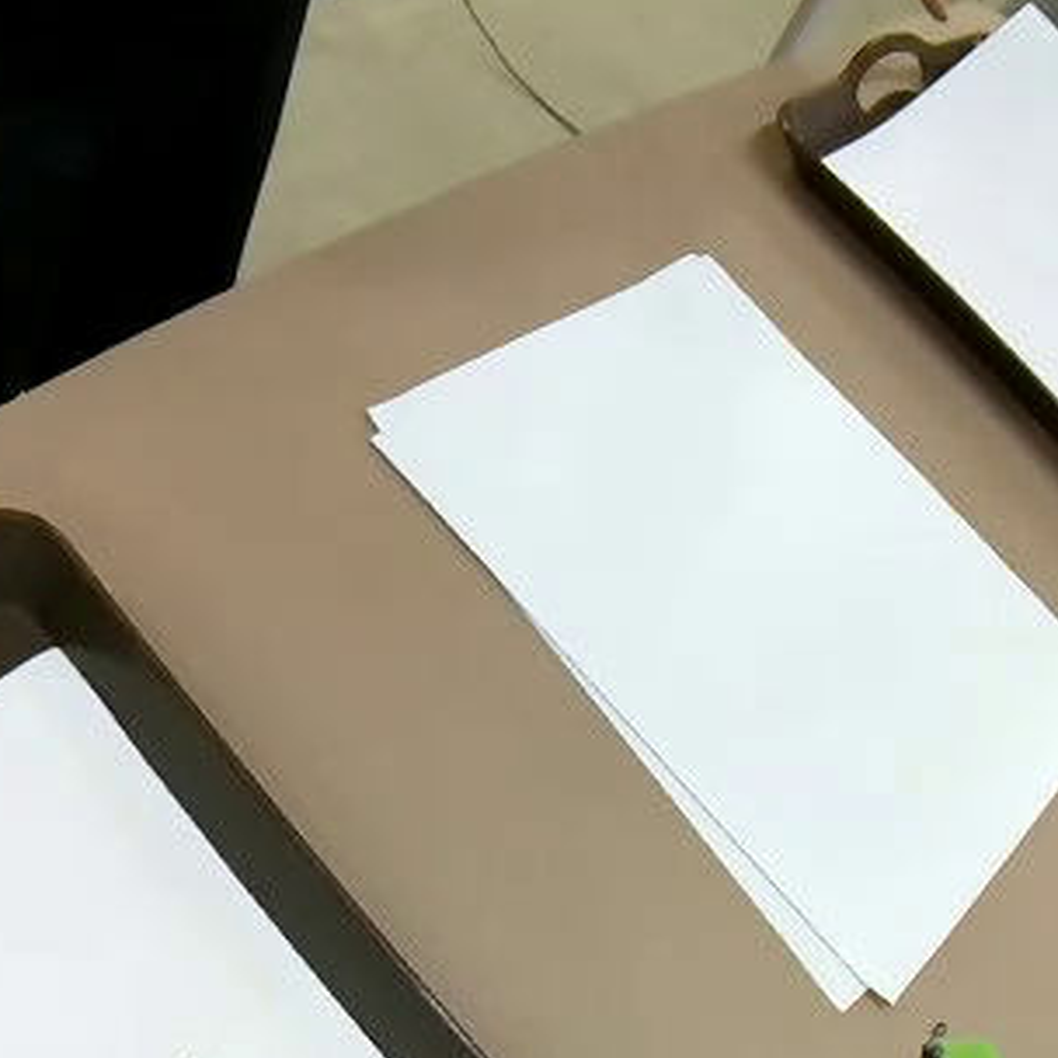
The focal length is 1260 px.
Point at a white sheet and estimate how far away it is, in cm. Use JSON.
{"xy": [749, 575], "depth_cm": 51.0}
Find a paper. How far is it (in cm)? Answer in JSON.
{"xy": [1017, 175], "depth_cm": 64.1}
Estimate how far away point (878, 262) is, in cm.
62.0
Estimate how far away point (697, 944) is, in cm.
43.8
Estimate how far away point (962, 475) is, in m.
0.573
